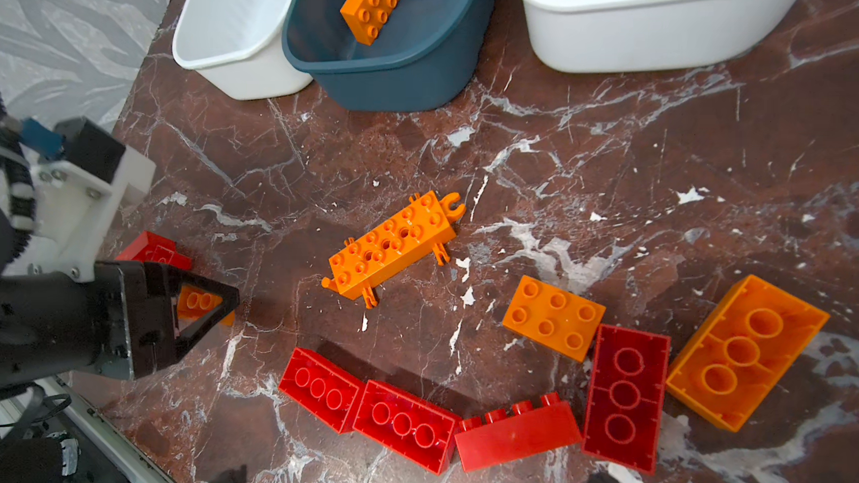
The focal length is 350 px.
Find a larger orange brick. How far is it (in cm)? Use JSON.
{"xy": [763, 325], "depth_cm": 16.4}
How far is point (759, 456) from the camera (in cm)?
16.8
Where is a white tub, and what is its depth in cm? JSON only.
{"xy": [674, 24], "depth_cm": 18.8}
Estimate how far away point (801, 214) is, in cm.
18.3
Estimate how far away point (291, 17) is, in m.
0.287
